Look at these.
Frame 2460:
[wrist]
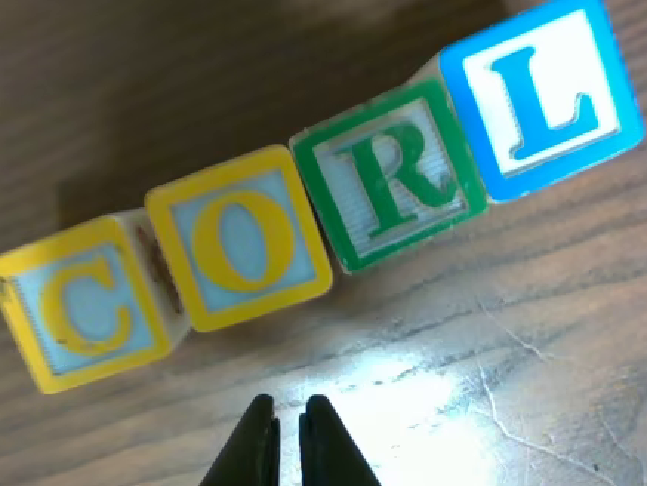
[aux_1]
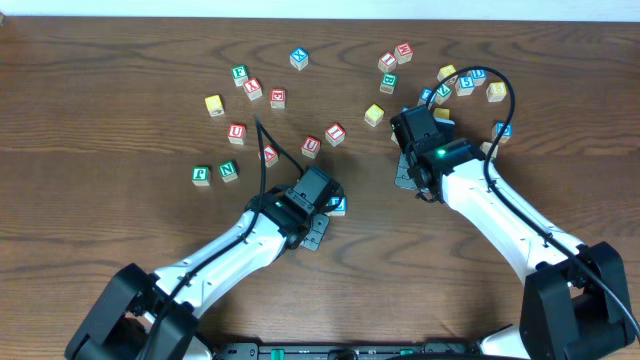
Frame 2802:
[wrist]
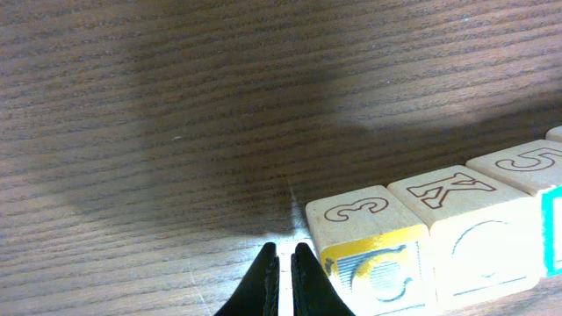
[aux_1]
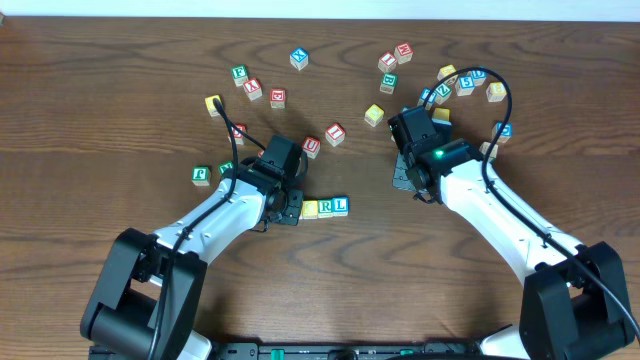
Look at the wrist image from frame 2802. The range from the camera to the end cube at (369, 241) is 0.072 m.
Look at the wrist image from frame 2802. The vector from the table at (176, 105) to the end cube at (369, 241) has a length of 0.071 m.
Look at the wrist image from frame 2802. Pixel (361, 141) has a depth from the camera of 0.099 m.
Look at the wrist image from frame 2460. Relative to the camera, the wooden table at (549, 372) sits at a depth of 0.130 m.
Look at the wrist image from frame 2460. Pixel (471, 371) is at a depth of 0.129 m.
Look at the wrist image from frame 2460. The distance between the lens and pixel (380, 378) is 0.128 m.
